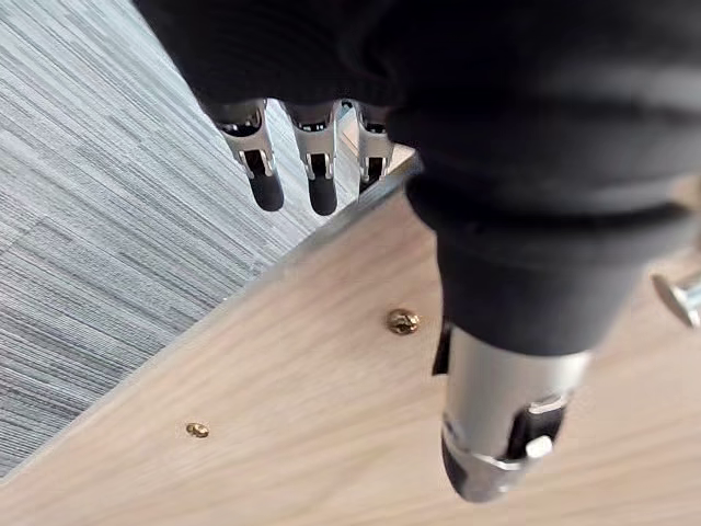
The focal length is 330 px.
Input: If I'm looking through this camera, how far away is point (x=677, y=289)? Tell me briefly.
Output: Point (x=677, y=289) is at a depth of 8.7 centimeters.
Input: Out of point (x=611, y=31) and point (x=400, y=281), which one is the farther away? Tell me briefly.
Output: Between point (x=611, y=31) and point (x=400, y=281), the more distant from the lens is point (x=400, y=281).
Input: What's the depth of point (x=413, y=253) in this frame? Tell me briefly.
Output: Point (x=413, y=253) is at a depth of 9.4 centimeters.
Input: What's the length of the vector from point (x=400, y=281) to point (x=657, y=301)? Tell me briefly.
Output: Straight-line distance, point (x=400, y=281) to point (x=657, y=301): 7.2 centimeters.
Input: From this vantage point, how far off is point (x=657, y=301)? Tell me briefly.
Output: The distance from the camera to point (x=657, y=301) is 9.5 centimeters.
